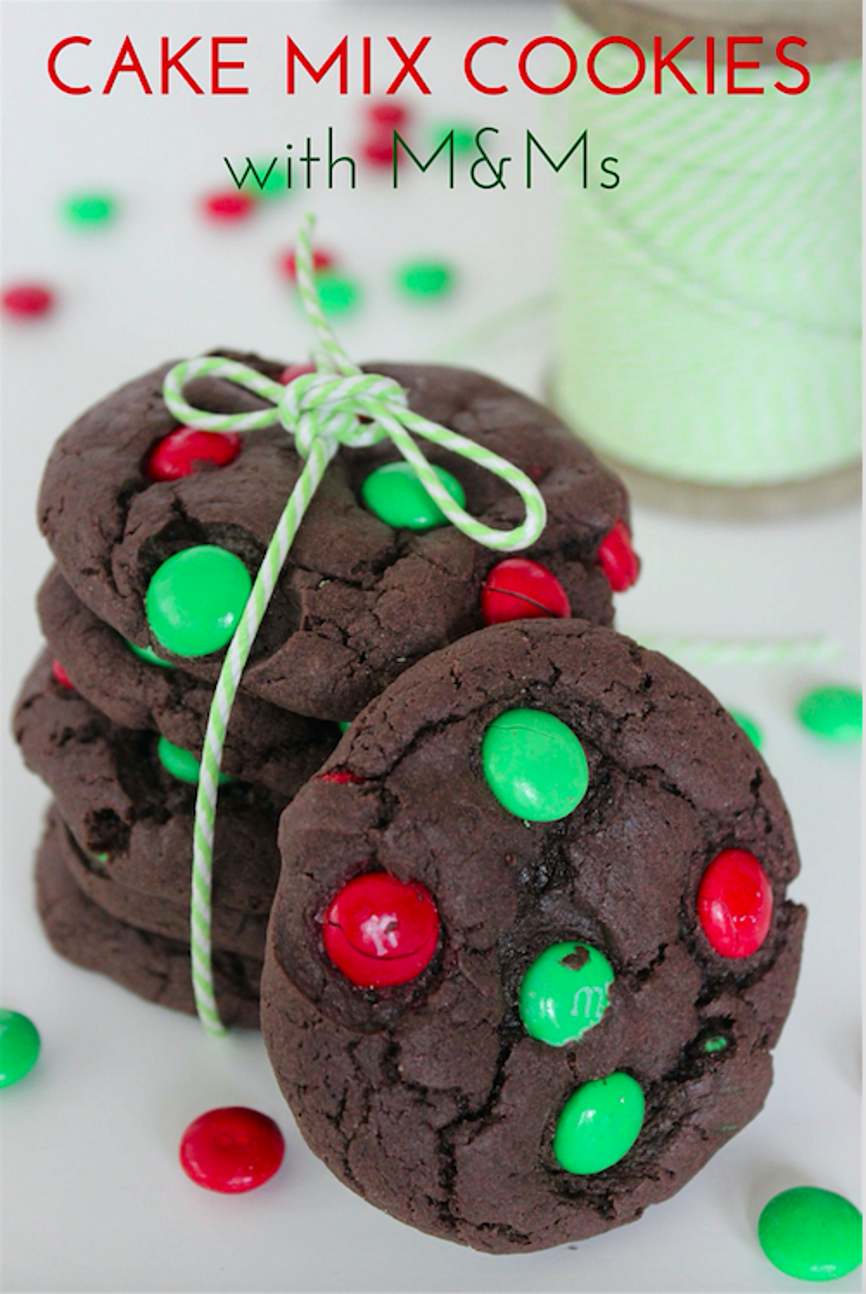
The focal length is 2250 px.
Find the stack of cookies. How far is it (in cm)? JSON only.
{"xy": [306, 659], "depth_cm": 25.9}
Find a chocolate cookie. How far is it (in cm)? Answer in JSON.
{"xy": [533, 937], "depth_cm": 25.2}
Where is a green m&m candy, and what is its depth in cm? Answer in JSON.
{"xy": [534, 766], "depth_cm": 24.8}
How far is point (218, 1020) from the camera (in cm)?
29.1
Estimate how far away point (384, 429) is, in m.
0.275
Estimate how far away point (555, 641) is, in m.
0.258
